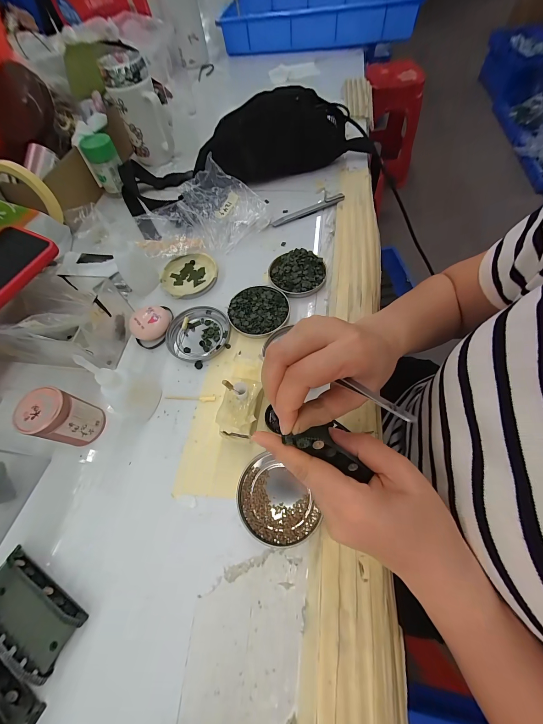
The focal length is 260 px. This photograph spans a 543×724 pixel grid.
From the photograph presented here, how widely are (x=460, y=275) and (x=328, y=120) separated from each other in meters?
0.36

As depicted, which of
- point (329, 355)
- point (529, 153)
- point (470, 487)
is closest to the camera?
point (329, 355)

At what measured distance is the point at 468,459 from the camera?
0.20 m

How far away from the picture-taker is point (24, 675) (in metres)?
0.20

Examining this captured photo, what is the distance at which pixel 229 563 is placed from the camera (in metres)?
0.23

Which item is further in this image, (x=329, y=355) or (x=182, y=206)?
(x=182, y=206)

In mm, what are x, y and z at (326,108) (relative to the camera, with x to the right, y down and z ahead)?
(92, -427, 445)

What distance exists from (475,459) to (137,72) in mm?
703

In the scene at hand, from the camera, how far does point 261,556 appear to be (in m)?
0.23

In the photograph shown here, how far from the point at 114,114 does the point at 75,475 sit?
0.63 meters

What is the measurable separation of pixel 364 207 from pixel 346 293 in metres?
0.18

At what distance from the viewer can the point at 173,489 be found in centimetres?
26.1

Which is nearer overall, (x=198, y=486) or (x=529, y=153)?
(x=198, y=486)

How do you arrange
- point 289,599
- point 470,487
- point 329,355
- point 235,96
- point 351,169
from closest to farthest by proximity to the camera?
point 329,355, point 470,487, point 289,599, point 351,169, point 235,96

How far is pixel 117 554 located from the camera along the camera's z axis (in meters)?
0.24

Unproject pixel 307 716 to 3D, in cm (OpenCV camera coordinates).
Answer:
(2.5, 24.9, 18.6)

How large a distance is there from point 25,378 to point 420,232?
1938 millimetres

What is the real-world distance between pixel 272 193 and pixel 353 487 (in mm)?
480

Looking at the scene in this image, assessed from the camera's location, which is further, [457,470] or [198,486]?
[198,486]

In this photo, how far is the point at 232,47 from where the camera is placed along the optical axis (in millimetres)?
821

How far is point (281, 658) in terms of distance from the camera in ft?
0.66

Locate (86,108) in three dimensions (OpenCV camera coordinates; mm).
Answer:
(-323, -444, 463)

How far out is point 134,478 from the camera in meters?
0.27
